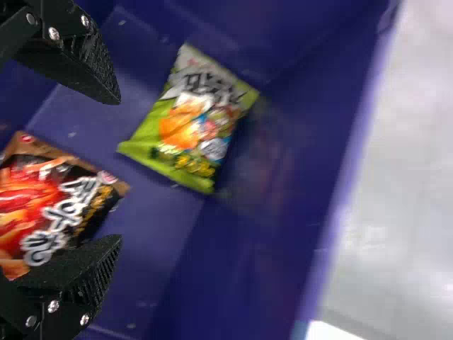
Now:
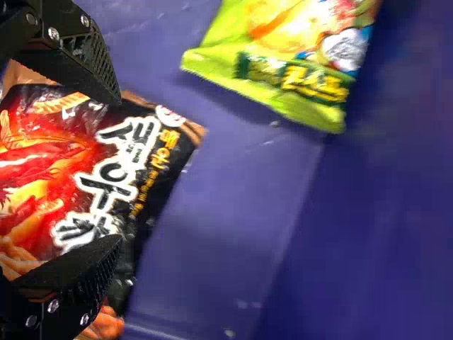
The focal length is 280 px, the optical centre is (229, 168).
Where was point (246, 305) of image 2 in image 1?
[145, 305]
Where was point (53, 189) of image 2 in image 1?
[28, 215]
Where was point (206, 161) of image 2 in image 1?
[127, 207]
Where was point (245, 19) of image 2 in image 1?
[157, 128]
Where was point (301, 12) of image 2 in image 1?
[189, 127]
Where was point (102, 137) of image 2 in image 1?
[63, 187]
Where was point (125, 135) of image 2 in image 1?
[78, 187]
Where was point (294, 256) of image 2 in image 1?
[178, 268]
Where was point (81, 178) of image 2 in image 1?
[46, 210]
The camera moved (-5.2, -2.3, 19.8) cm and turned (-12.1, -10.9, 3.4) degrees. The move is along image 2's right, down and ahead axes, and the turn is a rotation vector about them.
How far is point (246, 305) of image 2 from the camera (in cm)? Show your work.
In image 1: (145, 305)
Lens distortion: small
With the camera's turn undone = (145, 305) rotated by (12.1, 10.9, -3.4) degrees = (210, 237)
Parallax in y = 237 - 305 = -68 px
Pixels from centre = 237 - 168 = 69 px
Depth = (focal length × move down - pixels from centre × move ahead) / parallax = (280 × (-2.3) - 69 × 19.8) / (-68) = (-644 - 1366.2) / (-68) = -2010.2 / (-68) = 29.6 cm
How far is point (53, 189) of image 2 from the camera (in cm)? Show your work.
In image 1: (28, 215)
Lens distortion: small
With the camera's turn undone = (28, 215) rotated by (12.1, 10.9, -3.4) degrees = (103, 162)
Parallax in x = 103 - 53 = 50 px
Pixels from centre = 103 - 229 = -126 px
Depth = (focal length × move right - pixels from centre × move ahead) / parallax = (280 × (-5.2) - (-126) × 19.8) / 50 = (-1456 - (-2494.8)) / 50 = 1038.8 / 50 = 20.8 cm
